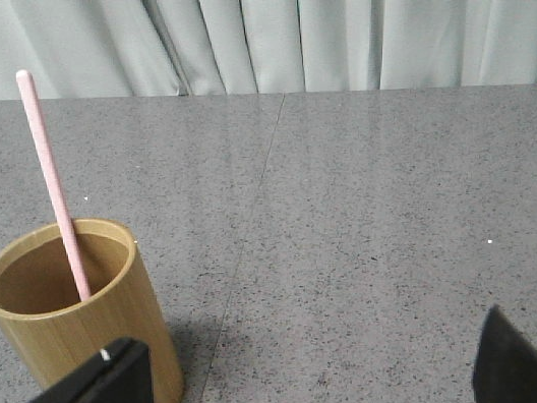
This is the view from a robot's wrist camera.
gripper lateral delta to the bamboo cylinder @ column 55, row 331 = left 0.13 m
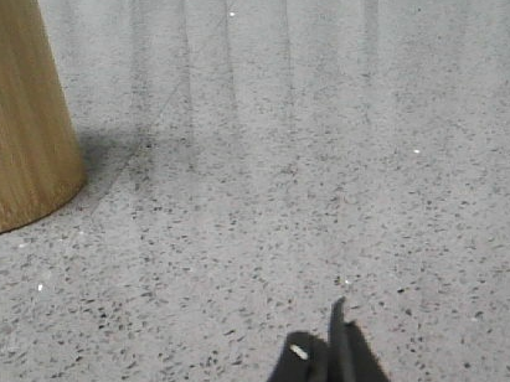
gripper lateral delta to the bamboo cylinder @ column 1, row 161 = left 0.13 m
